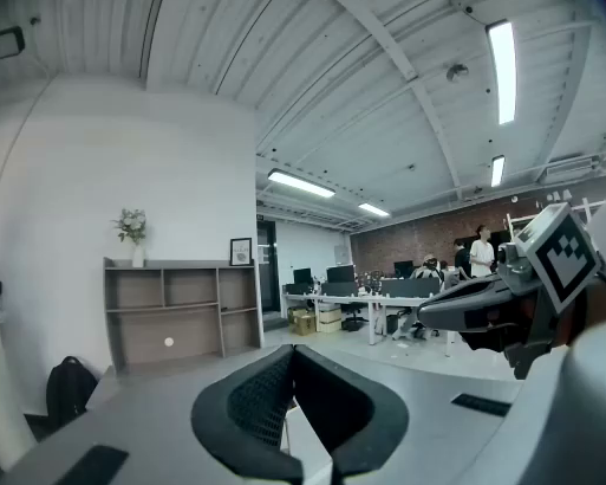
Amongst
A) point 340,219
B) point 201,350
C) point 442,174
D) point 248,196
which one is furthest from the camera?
point 340,219

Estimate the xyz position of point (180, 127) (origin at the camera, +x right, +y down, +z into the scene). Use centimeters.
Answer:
(-93.8, -93.3, 111.7)

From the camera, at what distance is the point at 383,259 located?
18.308 feet

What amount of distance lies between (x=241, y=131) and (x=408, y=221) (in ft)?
17.25

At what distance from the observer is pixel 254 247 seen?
135.5 centimetres

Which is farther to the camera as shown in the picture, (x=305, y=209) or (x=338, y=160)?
(x=305, y=209)

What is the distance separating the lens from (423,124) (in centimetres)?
197.3

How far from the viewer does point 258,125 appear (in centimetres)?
197.9

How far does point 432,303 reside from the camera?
0.17 m

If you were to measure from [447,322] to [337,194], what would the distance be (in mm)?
3747

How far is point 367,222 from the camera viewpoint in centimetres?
593.5

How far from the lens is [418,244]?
484.1 cm

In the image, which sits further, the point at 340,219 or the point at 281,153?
the point at 340,219

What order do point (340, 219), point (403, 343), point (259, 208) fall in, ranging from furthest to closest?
point (340, 219) > point (259, 208) > point (403, 343)

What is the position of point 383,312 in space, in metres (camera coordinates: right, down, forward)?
(1.480, 1.254, 2.987)

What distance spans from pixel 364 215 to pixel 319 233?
1496mm

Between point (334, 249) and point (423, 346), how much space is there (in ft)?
13.60

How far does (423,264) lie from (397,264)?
9.744 ft

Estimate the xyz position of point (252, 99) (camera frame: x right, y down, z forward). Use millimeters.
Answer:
(-499, -1499, 1589)

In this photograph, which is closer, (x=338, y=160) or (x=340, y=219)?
(x=338, y=160)

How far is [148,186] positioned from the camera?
0.92 metres

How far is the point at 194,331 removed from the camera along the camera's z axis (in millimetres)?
945

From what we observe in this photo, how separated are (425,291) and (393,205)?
11.026ft
